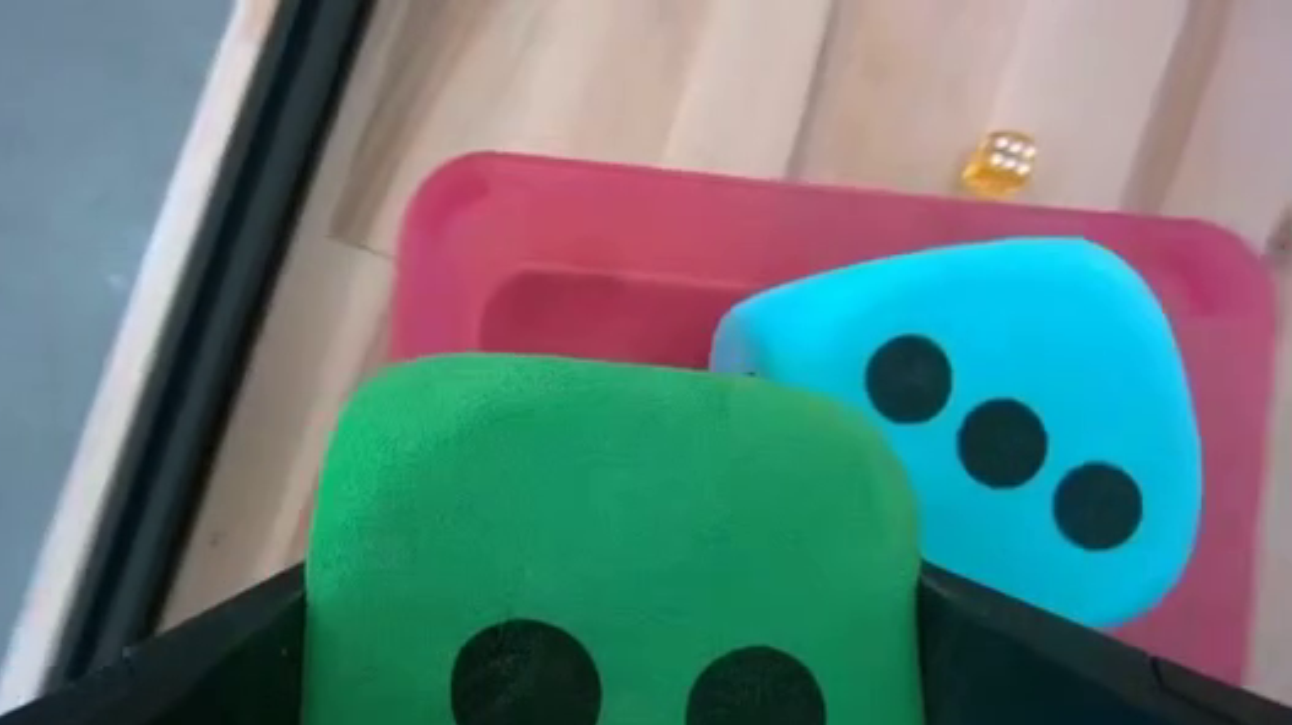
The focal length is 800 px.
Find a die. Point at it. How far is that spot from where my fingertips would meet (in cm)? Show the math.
Where the fingertips would meet: at (614, 586), depth: about 11.0 cm
Die: at (994, 344), depth: about 15.2 cm
Forward = object depth - fingertip depth = 15.2 - 11.0 = 4.2 cm
Right of the fingertips: about 7.7 cm
Down from the fingertips: about -3.9 cm
Distance = sqrt(forward^2 + right^2 + down^2) = sqrt(4.2^2 + 7.7^2 + (-3.9)^2) = 9.6 cm
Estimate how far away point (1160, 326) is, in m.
0.151
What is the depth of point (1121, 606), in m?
0.149
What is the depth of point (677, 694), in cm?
9.0
